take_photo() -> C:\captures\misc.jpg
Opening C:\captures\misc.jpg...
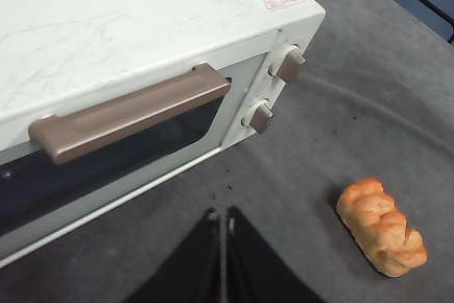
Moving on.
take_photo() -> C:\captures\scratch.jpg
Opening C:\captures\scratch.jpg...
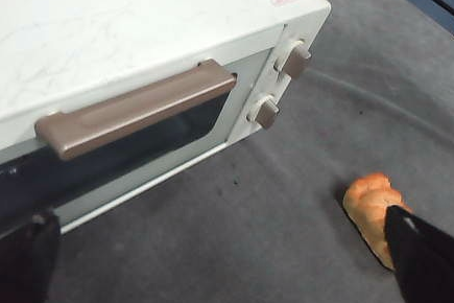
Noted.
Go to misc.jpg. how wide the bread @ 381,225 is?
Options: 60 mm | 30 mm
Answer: 60 mm
